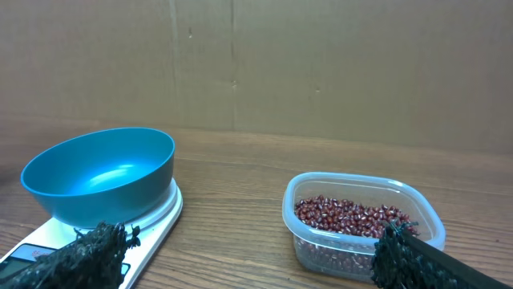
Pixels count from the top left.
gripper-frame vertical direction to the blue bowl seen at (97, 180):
Down
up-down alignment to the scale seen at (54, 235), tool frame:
Down by 15.6cm
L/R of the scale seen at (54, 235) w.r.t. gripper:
Left
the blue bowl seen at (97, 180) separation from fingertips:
36.3cm
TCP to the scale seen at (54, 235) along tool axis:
16.0cm
